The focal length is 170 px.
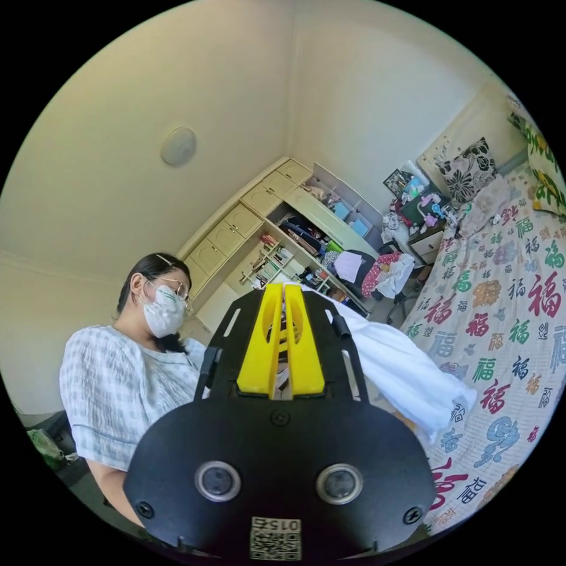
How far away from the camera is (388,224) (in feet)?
5.857

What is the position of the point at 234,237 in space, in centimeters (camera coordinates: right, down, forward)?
(-79.1, -74.8, 265.2)

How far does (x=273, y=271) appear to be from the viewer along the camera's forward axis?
2997 mm

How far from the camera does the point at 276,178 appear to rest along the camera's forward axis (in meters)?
2.665

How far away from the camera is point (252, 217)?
2.673 meters

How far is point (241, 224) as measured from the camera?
8.746ft

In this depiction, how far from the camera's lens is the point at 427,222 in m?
1.307

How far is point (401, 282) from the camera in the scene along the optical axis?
1264mm

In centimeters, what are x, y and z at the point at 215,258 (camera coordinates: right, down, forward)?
(-110.3, -40.0, 262.8)

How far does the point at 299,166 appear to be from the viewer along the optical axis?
268.4 cm

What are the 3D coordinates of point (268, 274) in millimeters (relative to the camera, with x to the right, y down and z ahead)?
(-248, -156, 3002)

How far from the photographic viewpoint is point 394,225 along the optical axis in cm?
172.4
